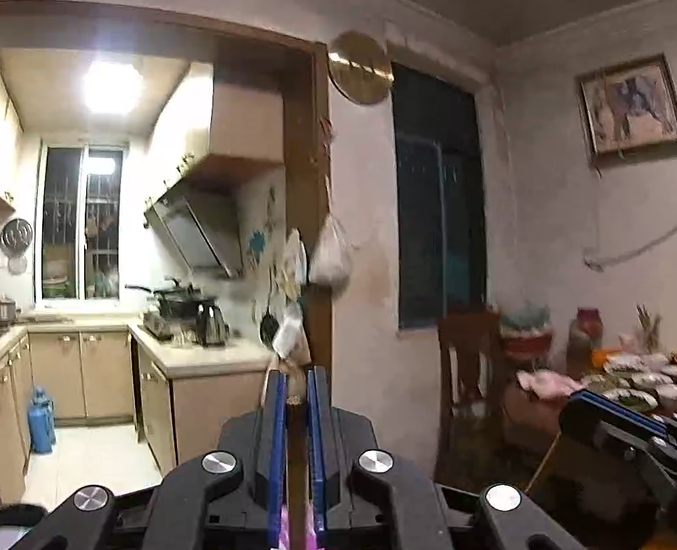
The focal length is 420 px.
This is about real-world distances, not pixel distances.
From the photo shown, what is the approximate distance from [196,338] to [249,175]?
2.909 ft

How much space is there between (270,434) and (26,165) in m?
3.692

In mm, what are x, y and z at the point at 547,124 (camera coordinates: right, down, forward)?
(1253, -872, 2138)

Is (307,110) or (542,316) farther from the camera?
(542,316)

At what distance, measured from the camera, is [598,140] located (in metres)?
1.844

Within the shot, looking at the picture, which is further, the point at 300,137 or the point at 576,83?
the point at 576,83

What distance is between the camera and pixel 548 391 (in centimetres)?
124.1

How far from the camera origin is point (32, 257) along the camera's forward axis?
2.684 metres

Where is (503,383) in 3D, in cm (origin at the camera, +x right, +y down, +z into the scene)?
(87.7, 56.7, 203.8)

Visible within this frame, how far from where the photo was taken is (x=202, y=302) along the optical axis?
2.105m

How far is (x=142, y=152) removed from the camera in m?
3.264

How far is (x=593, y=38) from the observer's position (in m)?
1.753

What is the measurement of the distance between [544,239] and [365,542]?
2.478 m

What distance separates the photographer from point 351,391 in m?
1.691

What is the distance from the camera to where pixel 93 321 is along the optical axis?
2664 mm

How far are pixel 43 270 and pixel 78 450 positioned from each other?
1558 mm

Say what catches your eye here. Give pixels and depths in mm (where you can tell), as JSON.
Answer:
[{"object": "round brass-coloured disc", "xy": [361, 67], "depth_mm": 1714}, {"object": "kitchen worktop", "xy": [201, 352]}, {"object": "dark wooden chair", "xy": [465, 372], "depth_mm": 2047}, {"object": "white bag", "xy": [330, 253], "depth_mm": 1569}]

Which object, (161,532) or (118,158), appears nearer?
(161,532)
